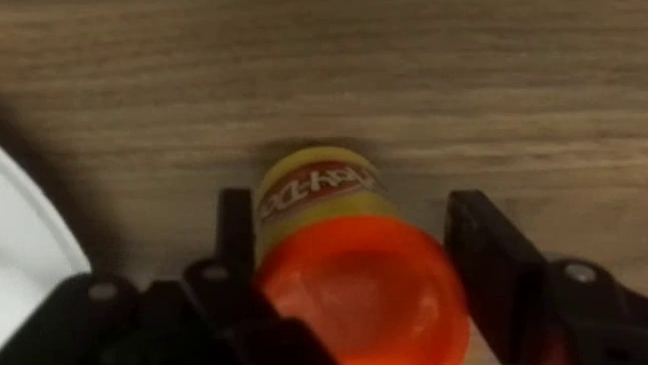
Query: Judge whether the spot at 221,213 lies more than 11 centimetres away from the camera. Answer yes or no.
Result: yes
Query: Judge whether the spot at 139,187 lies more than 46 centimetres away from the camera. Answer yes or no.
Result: no
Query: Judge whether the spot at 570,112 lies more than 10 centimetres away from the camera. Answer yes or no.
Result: yes
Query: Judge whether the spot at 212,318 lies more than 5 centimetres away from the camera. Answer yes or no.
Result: yes
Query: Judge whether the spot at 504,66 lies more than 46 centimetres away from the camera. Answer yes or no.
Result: no
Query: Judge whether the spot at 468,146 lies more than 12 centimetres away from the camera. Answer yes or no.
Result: yes
